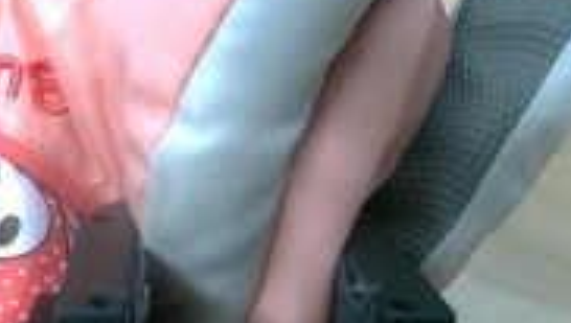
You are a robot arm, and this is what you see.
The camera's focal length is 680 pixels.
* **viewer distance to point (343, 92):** 8.3 cm
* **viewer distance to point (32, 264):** 8.8 cm
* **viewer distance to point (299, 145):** 8.4 cm
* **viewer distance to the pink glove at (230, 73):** 7.5 cm
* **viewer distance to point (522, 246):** 26.0 cm
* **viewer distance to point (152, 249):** 8.4 cm
